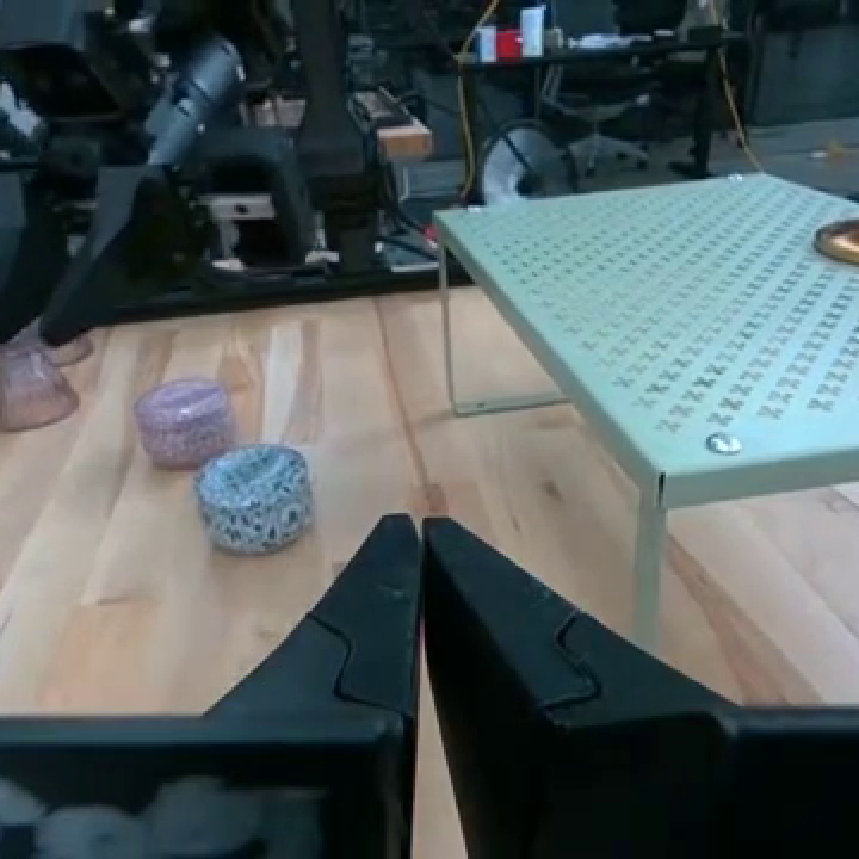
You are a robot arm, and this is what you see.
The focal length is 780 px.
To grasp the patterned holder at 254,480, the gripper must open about 57 mm.
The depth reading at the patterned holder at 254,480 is 400 mm.
